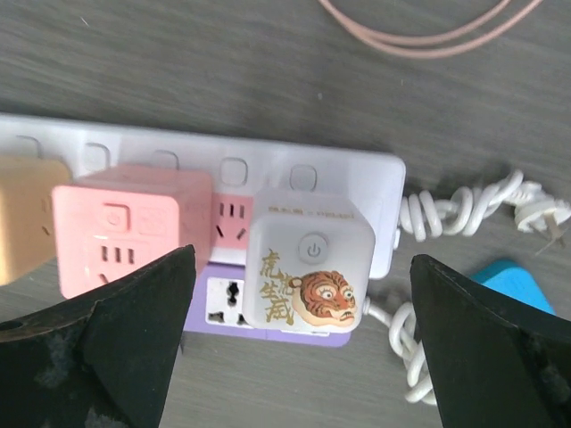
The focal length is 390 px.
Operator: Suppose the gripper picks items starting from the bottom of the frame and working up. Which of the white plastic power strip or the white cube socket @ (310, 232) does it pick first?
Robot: the white cube socket
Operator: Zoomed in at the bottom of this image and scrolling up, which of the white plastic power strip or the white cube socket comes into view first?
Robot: the white cube socket
